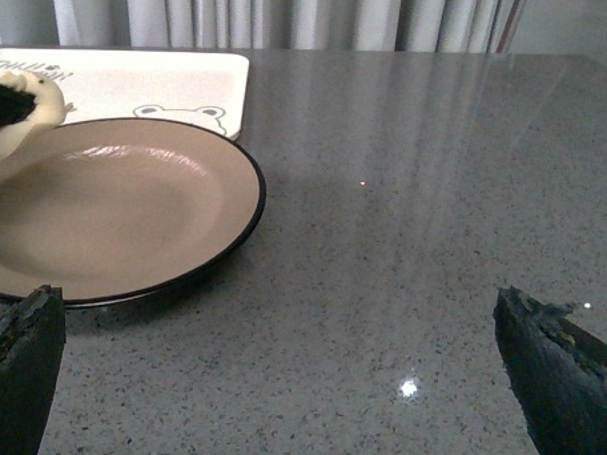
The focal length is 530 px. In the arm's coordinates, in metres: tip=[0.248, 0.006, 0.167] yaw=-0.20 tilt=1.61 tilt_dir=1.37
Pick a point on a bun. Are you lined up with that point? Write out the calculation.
Bun: pixel (48, 101)
Going straight down, the gripper lands: below the picture
Error right in the picture ≈ -0.127 m
Error up in the picture ≈ 0.258 m
Picture right, in the arm's axes = (cos(yaw), sin(yaw)) = (cos(-0.20), sin(-0.20)) = (0.980, -0.199)
Picture up, in the arm's axes = (-sin(yaw), cos(yaw)) = (0.199, 0.980)
Move = error right · picture right + error up · picture up = -0.127 · (0.980, -0.199) + 0.258 · (0.199, 0.980) = (-0.073, 0.278) m
Target = tip + move = (0.248, 0.006) + (-0.073, 0.278) = (0.175, 0.284) m
Distance to move = √((-0.073)² + 0.278²) = 0.287 m
Lined up (within 0.02 m)? 0.287 ≥ 0.02, so no
